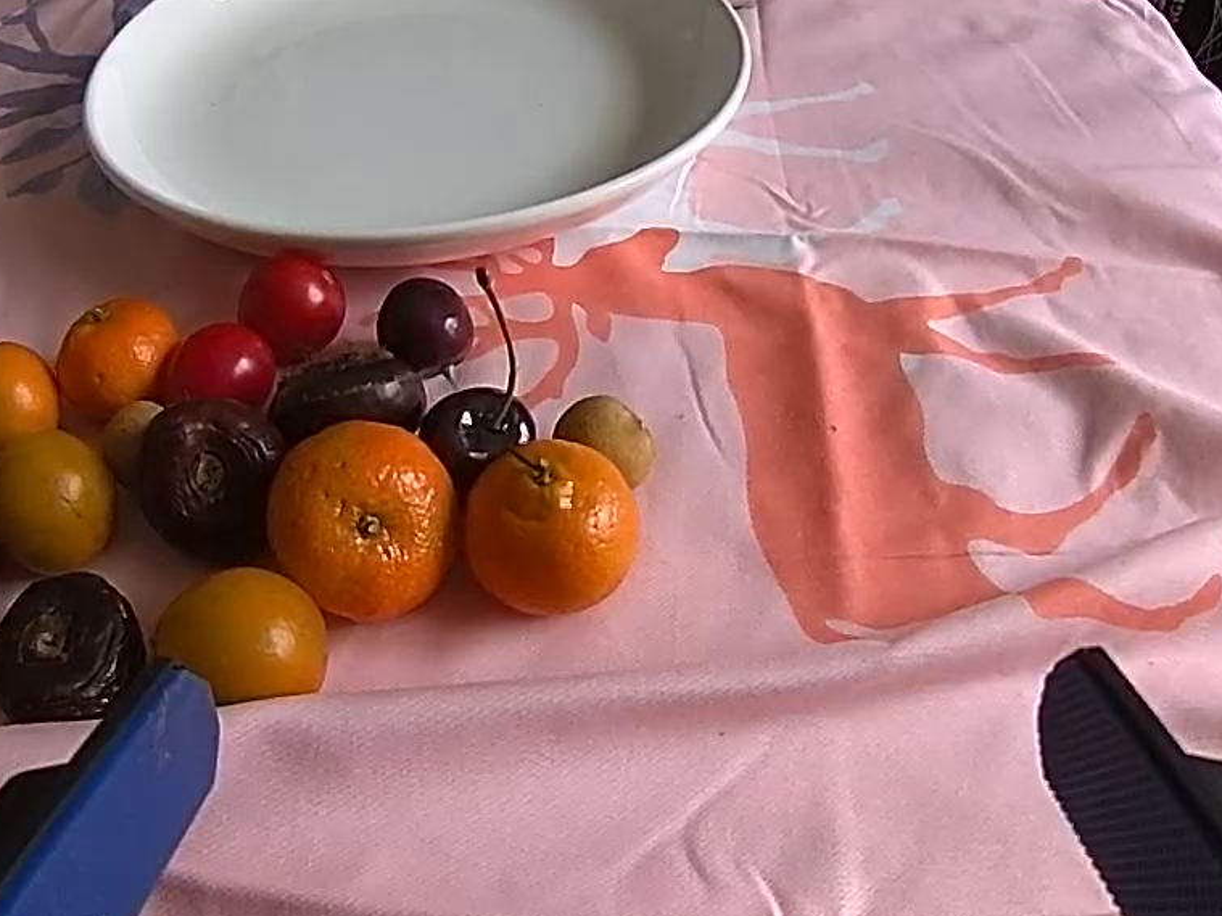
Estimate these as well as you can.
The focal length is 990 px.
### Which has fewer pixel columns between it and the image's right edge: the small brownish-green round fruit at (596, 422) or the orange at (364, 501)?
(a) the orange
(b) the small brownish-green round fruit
(b)

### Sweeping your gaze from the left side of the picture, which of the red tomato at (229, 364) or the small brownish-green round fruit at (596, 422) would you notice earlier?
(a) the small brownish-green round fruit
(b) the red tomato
(b)

